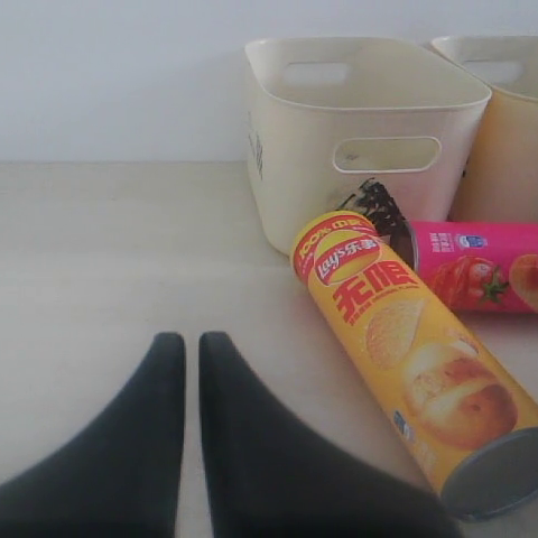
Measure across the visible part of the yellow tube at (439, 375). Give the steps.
Actual span: about 22.1 cm
Edge pixels: (333, 213), (522, 500)
Apparent span = sqrt((522 - 333)^2 + (500 - 213)^2) = 344 px
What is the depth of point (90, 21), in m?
0.61
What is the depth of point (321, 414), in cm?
35.6
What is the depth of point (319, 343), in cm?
41.2
